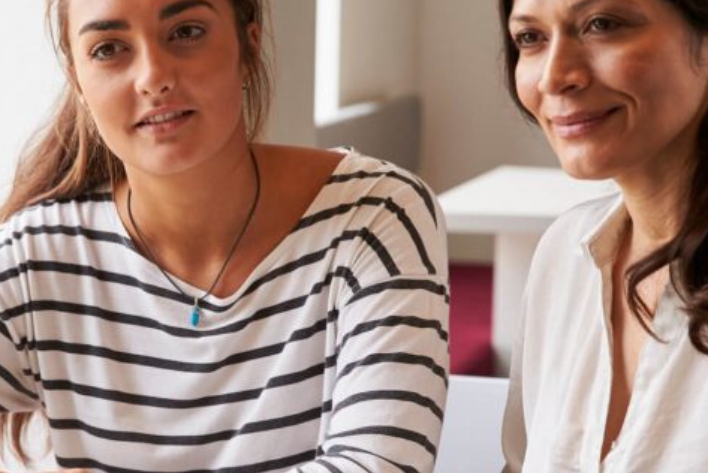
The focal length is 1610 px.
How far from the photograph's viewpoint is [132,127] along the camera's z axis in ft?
5.26

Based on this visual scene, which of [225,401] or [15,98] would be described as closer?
[225,401]

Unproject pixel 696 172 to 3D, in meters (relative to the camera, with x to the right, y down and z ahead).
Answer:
(0.31, -0.06, 1.49)

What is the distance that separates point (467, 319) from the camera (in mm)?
4007

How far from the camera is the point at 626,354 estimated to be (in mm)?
1471

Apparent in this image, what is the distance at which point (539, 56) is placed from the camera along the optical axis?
4.95 ft

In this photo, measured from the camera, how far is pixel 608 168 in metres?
1.46

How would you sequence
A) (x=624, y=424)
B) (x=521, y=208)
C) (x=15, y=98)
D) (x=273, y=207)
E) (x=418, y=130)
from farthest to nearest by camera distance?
(x=418, y=130), (x=521, y=208), (x=15, y=98), (x=273, y=207), (x=624, y=424)

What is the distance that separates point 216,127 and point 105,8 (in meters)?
0.16

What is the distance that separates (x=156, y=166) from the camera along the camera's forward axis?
1.60 metres

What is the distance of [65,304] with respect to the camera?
163cm

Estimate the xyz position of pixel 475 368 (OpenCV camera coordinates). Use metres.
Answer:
(0.26, 0.28, 3.46)

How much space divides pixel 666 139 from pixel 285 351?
1.34 ft

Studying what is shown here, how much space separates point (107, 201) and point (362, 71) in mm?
3136

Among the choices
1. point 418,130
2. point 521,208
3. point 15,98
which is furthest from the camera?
point 418,130

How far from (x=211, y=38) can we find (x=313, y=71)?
1.73 metres

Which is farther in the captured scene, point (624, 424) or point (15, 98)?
point (15, 98)

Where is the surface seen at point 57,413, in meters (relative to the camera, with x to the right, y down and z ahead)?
(-0.30, 0.18, 1.63)

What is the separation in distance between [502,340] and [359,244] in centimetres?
182

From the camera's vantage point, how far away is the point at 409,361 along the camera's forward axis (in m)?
1.51

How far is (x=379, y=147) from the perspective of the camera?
4.69 meters

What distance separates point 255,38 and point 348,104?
294cm

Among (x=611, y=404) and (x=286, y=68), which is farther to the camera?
(x=286, y=68)
